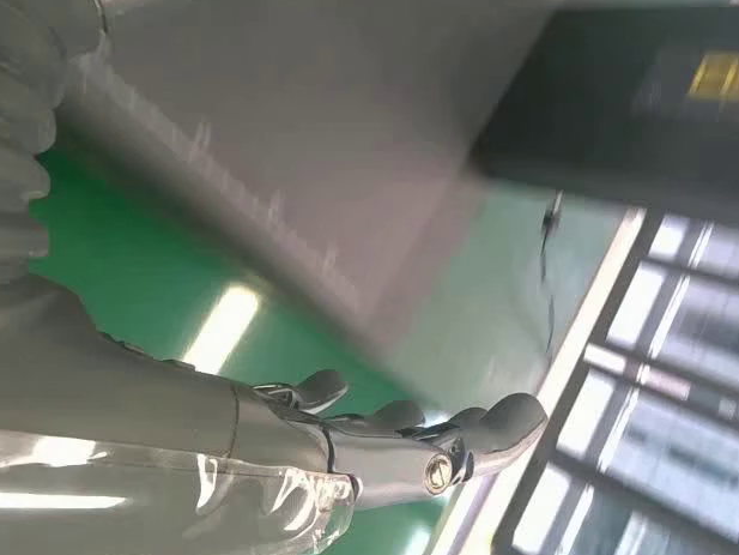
what's the real distance point column 323, row 146 to point column 270, row 31
[centimeters] Roughly is fine. Number only.
Answer:
6
Range to point column 323, row 146, in centimeters? Roughly is fine. Number only.
Answer:
26
Depth estimate for point column 291, row 187, please. [centimeters] Roughly is fine. Number only.
Answer:
26
Please report the distance between the lens and point column 182, row 115. [centimeters] Roughly is fine. Number only.
Answer:
21
Taking point column 270, row 31 as the closer one, how much farther is point column 690, row 55, in centimeters? Roughly is fine. Number only.
Answer:
5
